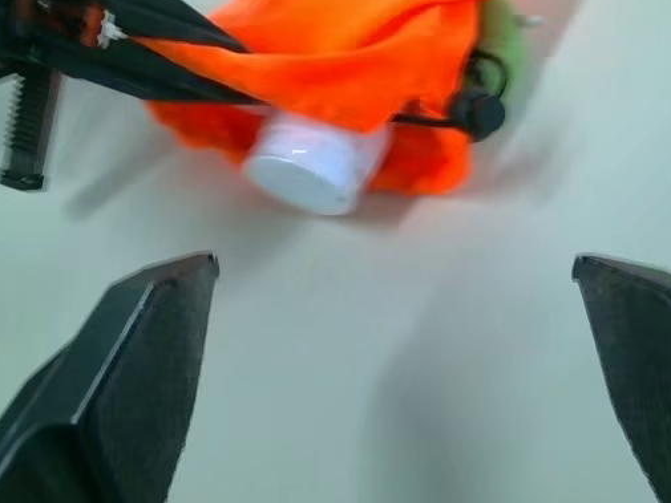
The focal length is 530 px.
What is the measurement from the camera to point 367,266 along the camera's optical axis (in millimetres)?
173

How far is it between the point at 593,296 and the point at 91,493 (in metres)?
0.086

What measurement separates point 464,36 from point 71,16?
0.121 meters

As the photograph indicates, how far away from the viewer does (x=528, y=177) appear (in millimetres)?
181

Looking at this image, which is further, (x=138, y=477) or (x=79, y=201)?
(x=79, y=201)

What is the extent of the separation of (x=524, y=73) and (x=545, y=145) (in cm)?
4.0

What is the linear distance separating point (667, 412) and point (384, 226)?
0.384 feet

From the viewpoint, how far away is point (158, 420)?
73 millimetres

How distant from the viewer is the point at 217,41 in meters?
0.153

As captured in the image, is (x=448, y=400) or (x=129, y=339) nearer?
(x=129, y=339)

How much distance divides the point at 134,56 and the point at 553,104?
0.149 metres

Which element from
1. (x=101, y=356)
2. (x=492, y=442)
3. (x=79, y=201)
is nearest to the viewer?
(x=101, y=356)

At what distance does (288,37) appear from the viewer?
17.2cm

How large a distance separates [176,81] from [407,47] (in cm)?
7.1

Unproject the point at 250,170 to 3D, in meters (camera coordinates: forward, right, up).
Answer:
(0.169, -0.027, 0.026)

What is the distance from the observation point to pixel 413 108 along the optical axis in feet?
0.555

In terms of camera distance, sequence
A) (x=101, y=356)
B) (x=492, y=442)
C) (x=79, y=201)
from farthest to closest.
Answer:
(x=79, y=201) → (x=492, y=442) → (x=101, y=356)

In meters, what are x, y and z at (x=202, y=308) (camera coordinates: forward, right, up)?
(0.095, -0.024, -0.010)

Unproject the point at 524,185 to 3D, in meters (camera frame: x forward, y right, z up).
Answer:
(0.180, 0.065, 0.023)

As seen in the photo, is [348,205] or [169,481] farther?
[348,205]

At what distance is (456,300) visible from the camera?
0.522 feet

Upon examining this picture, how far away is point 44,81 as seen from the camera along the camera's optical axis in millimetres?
170

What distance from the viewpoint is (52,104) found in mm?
178
